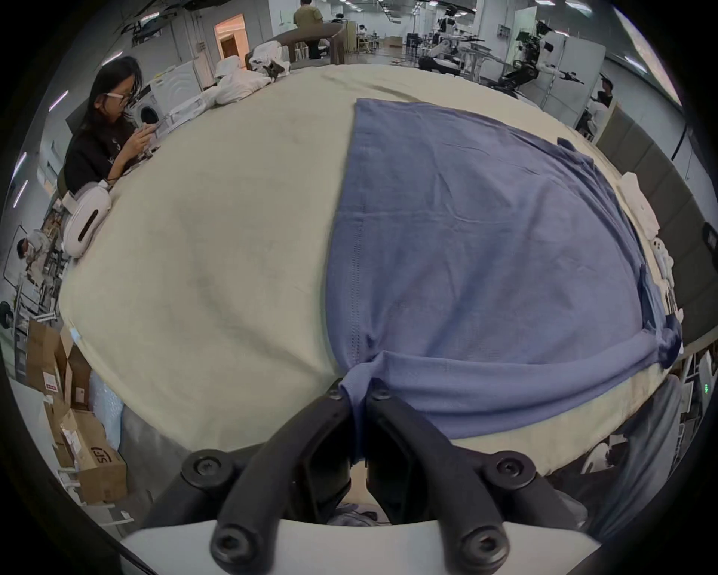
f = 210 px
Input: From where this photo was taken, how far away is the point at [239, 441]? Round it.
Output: Maybe 0.10 m.
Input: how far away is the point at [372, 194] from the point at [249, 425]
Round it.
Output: I'd say 0.19 m.
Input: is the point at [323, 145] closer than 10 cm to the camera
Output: No.
